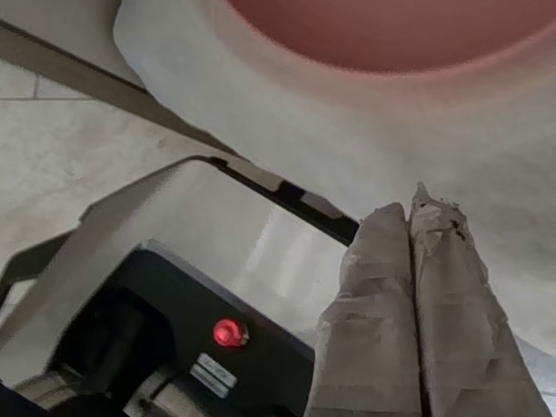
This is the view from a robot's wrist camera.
### the spot at pixel 411,111 or the spot at pixel 104,14 nearer to camera
the spot at pixel 411,111

### Hey, which is nearer the camera, the spot at pixel 24,150 or the spot at pixel 538,64?
the spot at pixel 538,64

### Quick one: the spot at pixel 222,116 or the spot at pixel 85,169, which is farther out from the camera?
the spot at pixel 85,169

### Find the distance between the spot at pixel 461,107 and the camera. Answer in cm.
23.7 cm

### What's the 3D distance the spot at pixel 104,14 to the spot at pixel 85,169, in cm?
68.6 cm

